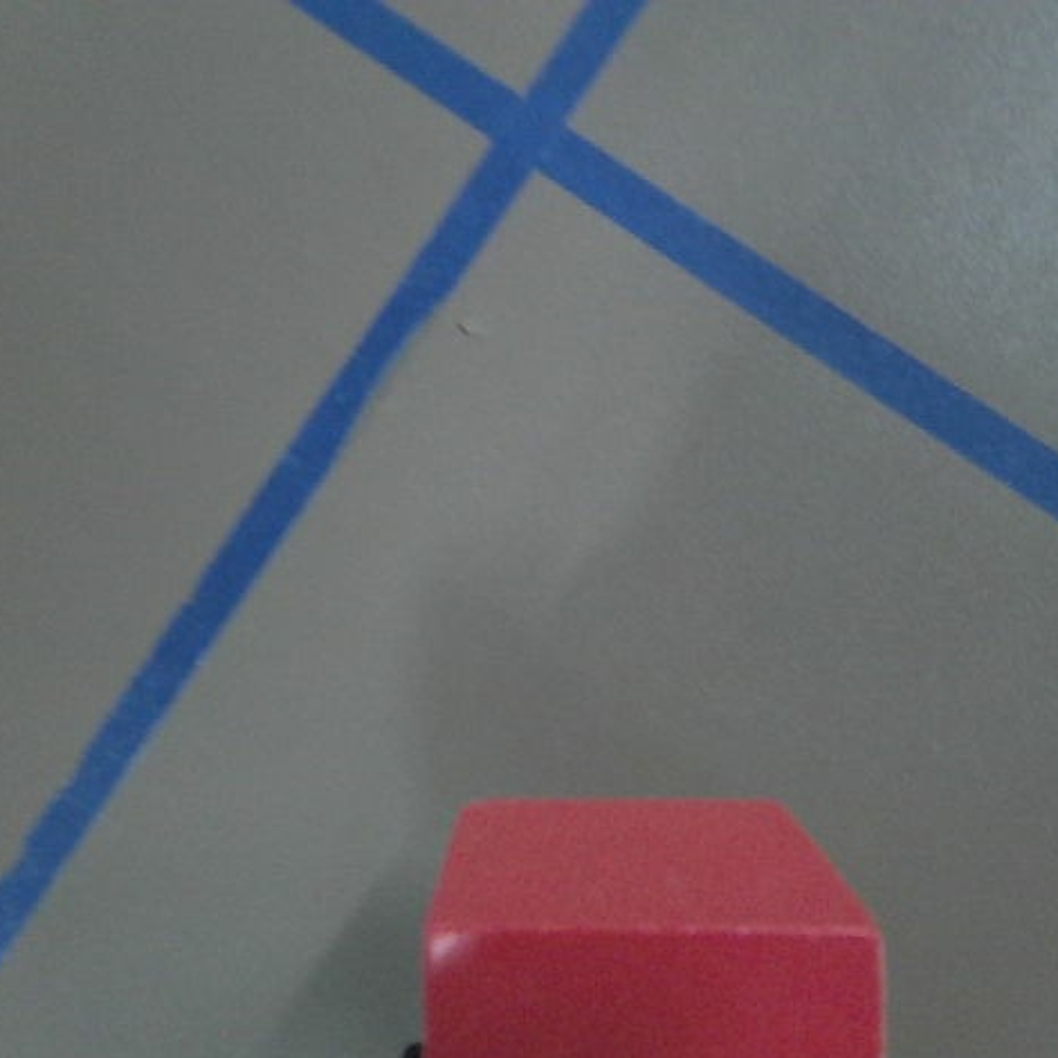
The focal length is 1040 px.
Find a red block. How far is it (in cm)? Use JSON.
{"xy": [614, 937], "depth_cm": 11.3}
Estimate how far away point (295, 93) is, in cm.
21.8
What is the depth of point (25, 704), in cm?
22.1
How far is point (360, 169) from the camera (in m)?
0.217
